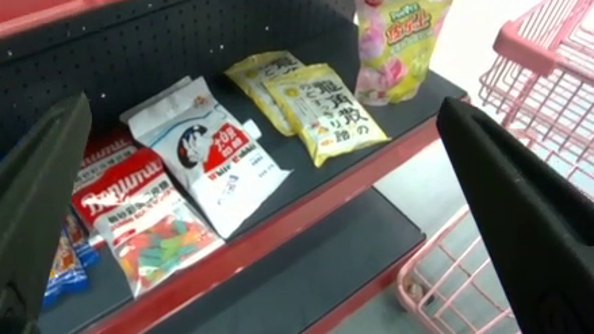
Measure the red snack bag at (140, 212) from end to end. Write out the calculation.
True size ≈ 16.3 cm
Edge pixels: (110, 168), (179, 270)
Size in the image = sqrt((179 - 110)^2 + (270 - 168)^2) = 123 px
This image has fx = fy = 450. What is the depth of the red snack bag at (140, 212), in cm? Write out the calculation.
Distance from the camera = focal length * true size / size in the image = 450 * 16.3 / 123 = 59.6 cm
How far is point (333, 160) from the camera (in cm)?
65.3
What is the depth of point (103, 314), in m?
0.500
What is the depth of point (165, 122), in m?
0.639
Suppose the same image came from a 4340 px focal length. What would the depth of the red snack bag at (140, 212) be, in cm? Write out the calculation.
Distance from the camera = focal length * true size / size in the image = 4340 * 16.3 / 123 = 575.1 cm
